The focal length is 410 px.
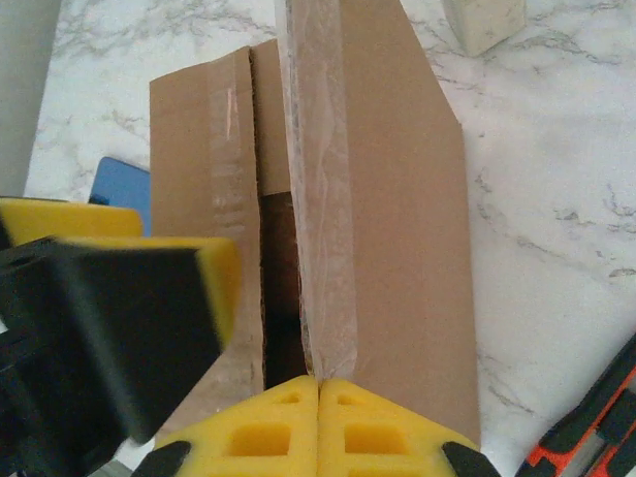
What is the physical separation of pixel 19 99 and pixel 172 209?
0.58m

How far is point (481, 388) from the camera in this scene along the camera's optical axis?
0.28 metres

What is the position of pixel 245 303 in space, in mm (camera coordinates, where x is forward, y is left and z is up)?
(166, 30, -26)

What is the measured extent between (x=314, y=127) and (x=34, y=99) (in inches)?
27.15

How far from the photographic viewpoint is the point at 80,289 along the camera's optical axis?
94mm

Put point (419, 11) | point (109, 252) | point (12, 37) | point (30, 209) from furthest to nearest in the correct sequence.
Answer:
point (12, 37)
point (419, 11)
point (30, 209)
point (109, 252)

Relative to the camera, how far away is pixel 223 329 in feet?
0.42

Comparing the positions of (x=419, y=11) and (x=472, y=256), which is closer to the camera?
(x=472, y=256)

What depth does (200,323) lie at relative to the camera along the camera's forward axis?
12.1cm

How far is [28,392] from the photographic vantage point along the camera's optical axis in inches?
3.64

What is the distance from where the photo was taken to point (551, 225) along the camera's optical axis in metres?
0.27

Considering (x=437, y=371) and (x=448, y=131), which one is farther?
(x=448, y=131)

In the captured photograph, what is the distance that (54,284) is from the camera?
95 millimetres

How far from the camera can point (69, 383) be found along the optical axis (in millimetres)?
100

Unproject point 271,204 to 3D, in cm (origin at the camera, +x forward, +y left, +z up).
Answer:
(17.2, 2.0, 1.4)

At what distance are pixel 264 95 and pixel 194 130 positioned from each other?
0.132 feet

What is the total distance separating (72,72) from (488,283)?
1.876 feet
